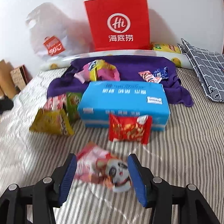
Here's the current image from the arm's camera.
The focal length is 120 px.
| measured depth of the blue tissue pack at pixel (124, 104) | 196 millimeters |
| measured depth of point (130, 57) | 405 millimeters |
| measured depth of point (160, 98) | 200 millimeters |
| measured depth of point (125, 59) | 411 millimeters |
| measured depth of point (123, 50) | 413 millimeters |
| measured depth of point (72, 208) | 135 millimeters |
